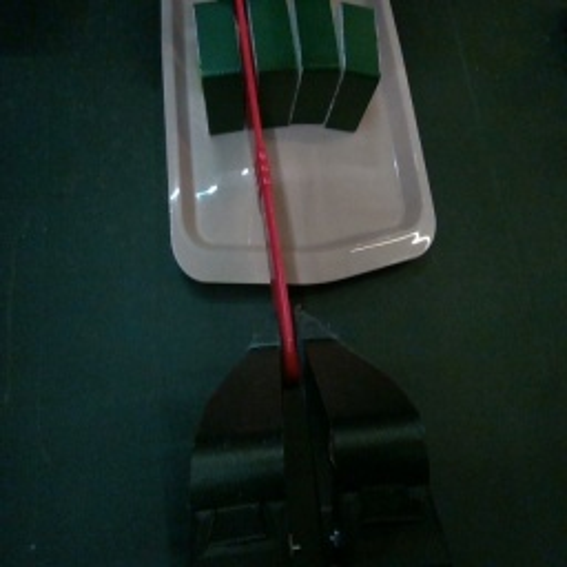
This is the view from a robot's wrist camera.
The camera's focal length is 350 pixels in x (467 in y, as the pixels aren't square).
Prompt: How much is the distance from the pale tray seen at (300, 222) to pixel (322, 187)?
[A] 0.02 metres
[B] 0.04 metres
[C] 0.01 metres
Response: [A]

Prompt: Camera distance of the pale tray seen at (300, 222)?
[A] 0.20 metres
[B] 0.10 metres
Response: [A]

Prompt: In terms of distance from the camera, does pixel (111, 193) exceed pixel (133, 497)?
[A] No
[B] Yes
Response: [B]

Prompt: Check which of pixel (545, 89) and pixel (322, 187) is farther from the camera.
[A] pixel (322, 187)
[B] pixel (545, 89)
Response: [B]

Prompt: is pixel (169, 167) more distant from the lens than pixel (54, 497)
[A] Yes
[B] No
Response: [A]

Prompt: Is pixel (158, 253) less than 0.4 metres out from the lens?
[A] Yes
[B] No
Response: [A]

Prompt: How far is pixel (169, 167) to pixel (54, 497)?
[A] 0.20 metres
[B] 0.13 metres
[C] 0.09 metres
Response: [B]

